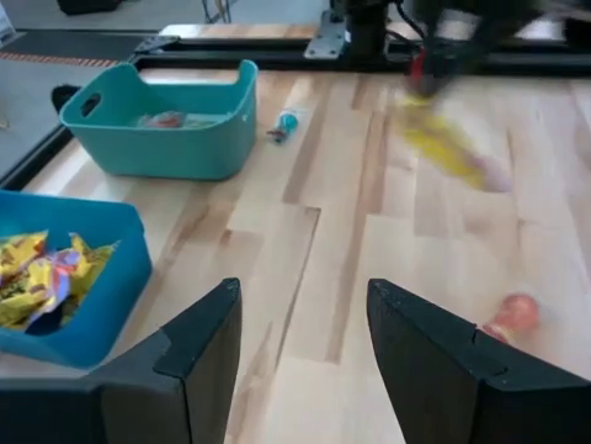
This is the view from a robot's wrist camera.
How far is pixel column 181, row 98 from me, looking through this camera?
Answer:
50.7 cm
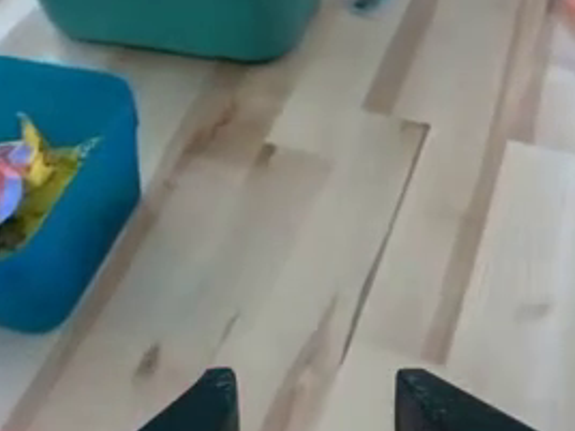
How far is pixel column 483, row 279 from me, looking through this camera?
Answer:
33.9 cm
